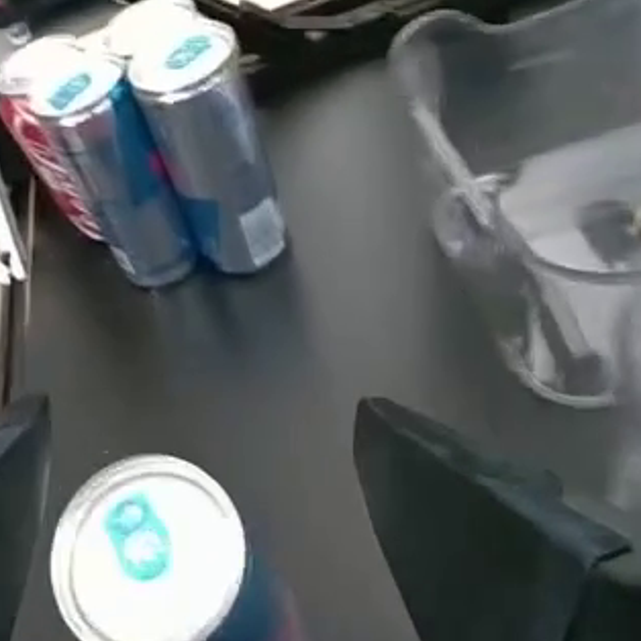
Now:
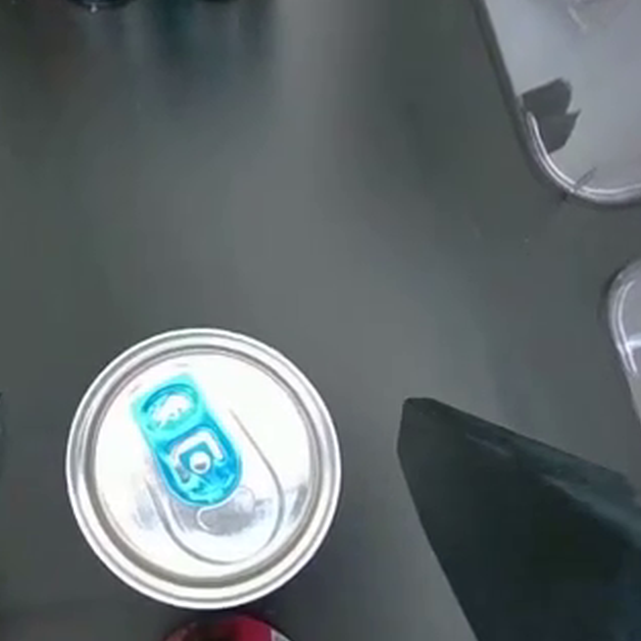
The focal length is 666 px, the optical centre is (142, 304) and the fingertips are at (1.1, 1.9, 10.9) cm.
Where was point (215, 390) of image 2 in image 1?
[159, 503]
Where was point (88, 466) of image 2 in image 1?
[71, 569]
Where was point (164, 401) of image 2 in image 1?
[125, 511]
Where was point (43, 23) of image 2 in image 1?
[119, 306]
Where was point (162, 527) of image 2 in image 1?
[116, 606]
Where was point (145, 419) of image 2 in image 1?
[112, 525]
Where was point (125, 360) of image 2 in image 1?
[103, 482]
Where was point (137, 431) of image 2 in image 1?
[105, 535]
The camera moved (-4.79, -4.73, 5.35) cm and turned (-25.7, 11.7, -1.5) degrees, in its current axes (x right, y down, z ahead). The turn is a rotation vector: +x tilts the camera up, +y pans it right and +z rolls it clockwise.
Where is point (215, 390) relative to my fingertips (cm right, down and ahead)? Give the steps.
Same point in image 1: (159, 503)
Lens distortion: small
Without the rotation = (159, 503) rotated by (25.7, -11.7, 1.5) degrees = (20, 196)
Disparity in x = 20 − 215 = -195 px
Pixels from centre = 20 − 142 = -122 px
Depth = (focal length × move right − pixels from centre × move ahead) ÷ disparity = (666 × (-4.79) − (-122) × 5.35) ÷ (-195) = (-3190.14 − (-652.7)) ÷ (-195) = -2537.44 ÷ (-195) = 13.0 cm
Right of the camera = (x − centre x) × depth ÷ focal length = (215 − 142) × 13.0 ÷ 666 = 1.4 cm
Down from the camera = (y − centre y) × depth ÷ focal length = (390 − 304) × 13.0 ÷ 666 = 1.7 cm
From the fingertips = (right, down, depth) − fingertips = (1.4, 1.7, 13.0) − (1.1, 1.9, 10.9) = (0.3, -0.2, 2.1) cm
Would closing now pinch that exact spot? no
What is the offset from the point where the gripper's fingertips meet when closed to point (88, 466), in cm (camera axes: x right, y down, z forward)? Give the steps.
Same point in image 1: (71, 569)
Lens distortion: small
Without the rotation = (71, 569) rotated by (25.7, -11.7, 1.5) degrees = (-67, 257)
Disparity in y = 257 − 466 = -209 px
Pixels from centre = 257 − 304 = -47 px
Depth = (focal length × move down − pixels from centre × move ahead) ÷ disparity = (666 × (-4.73) − (-47) × 5.35) ÷ (-209) = (-3150.18 − (-251.45)) ÷ (-209) = -2898.73 ÷ (-209) = 13.9 cm
Right of the camera = (x − centre x) × depth ÷ focal length = (88 − 142) × 13.9 ÷ 666 = -1.1 cm
Down from the camera = (y − centre y) × depth ÷ focal length = (466 − 304) × 13.9 ÷ 666 = 3.4 cm
From the fingertips = (right, down, depth) − fingertips = (-1.1, 3.4, 13.9) − (1.1, 1.9, 10.9) = (-2.2, 1.5, 3.0) cm
Would closing now pinch that exact spot? no
